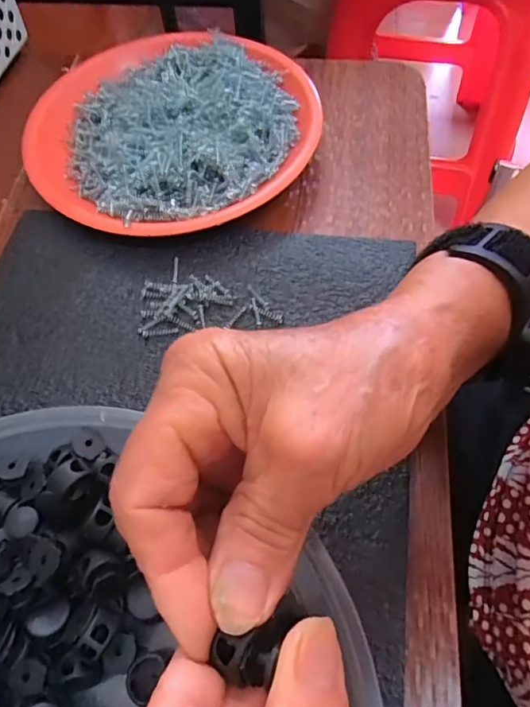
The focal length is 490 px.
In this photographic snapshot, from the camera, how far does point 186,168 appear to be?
0.310 m

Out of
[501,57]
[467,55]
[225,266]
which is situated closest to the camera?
[225,266]

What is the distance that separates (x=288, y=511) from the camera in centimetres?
13.6

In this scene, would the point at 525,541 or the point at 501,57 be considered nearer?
the point at 525,541

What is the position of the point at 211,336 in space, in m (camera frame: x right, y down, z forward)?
(-0.015, -0.005, 0.143)

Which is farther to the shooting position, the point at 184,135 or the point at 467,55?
the point at 467,55

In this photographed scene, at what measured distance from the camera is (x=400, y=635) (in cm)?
20.4

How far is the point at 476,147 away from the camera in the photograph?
834 millimetres

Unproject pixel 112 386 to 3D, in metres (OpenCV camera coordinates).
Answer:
(-0.081, 0.017, 0.261)

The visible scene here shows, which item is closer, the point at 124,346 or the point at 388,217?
the point at 124,346

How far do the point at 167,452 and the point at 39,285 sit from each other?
0.208 meters

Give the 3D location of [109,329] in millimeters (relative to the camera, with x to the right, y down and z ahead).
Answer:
(-87, -13, 277)

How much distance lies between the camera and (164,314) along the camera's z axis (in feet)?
0.908

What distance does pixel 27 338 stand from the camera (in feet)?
0.911

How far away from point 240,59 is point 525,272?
270mm

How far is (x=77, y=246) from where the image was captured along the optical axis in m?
0.310

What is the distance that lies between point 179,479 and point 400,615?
0.430ft

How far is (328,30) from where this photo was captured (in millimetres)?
753

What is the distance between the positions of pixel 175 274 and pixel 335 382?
0.579 feet

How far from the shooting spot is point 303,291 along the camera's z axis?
28.2 centimetres

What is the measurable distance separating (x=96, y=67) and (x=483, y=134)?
27.01 inches

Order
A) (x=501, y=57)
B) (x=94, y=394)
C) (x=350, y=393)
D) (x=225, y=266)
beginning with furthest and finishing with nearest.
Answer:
(x=501, y=57), (x=225, y=266), (x=94, y=394), (x=350, y=393)

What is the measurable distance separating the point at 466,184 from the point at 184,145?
69.6 centimetres
